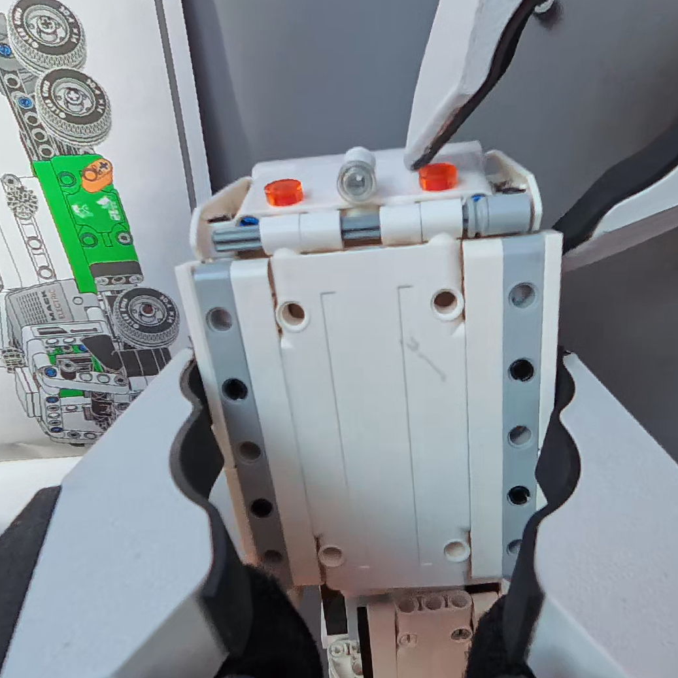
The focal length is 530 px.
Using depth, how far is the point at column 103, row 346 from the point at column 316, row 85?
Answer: Just about 11.6 cm.
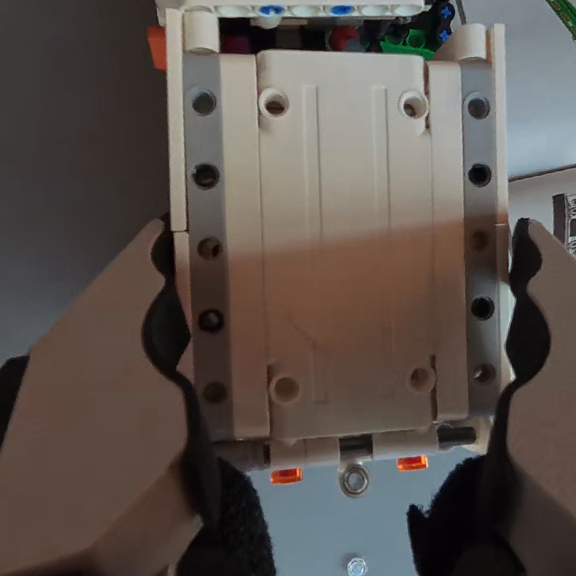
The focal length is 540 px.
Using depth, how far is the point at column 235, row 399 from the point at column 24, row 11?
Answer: Just about 16.4 cm.
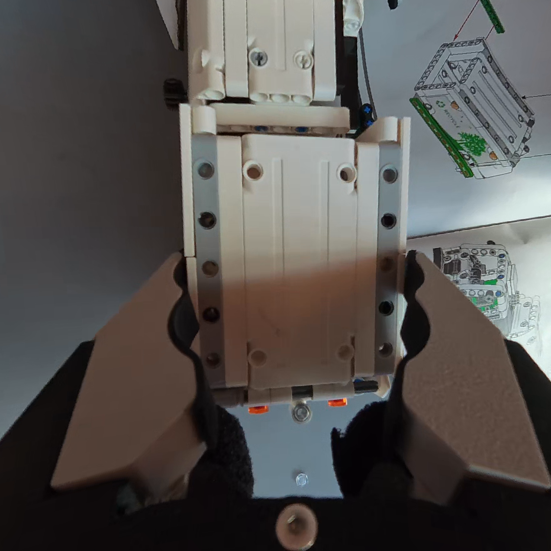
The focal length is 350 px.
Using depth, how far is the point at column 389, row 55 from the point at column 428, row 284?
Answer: Just about 19.0 cm.
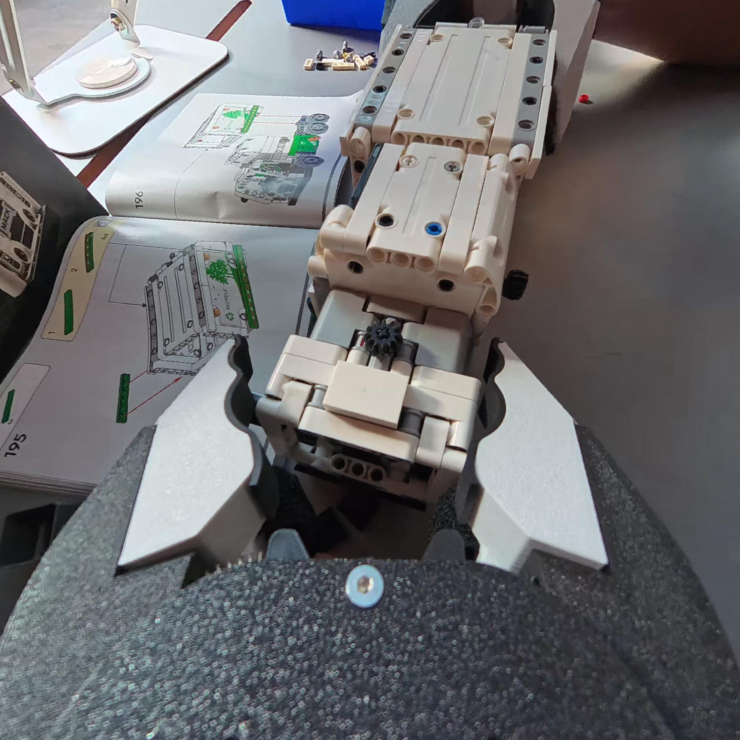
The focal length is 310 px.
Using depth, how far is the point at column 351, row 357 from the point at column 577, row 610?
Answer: Just about 8.5 cm.
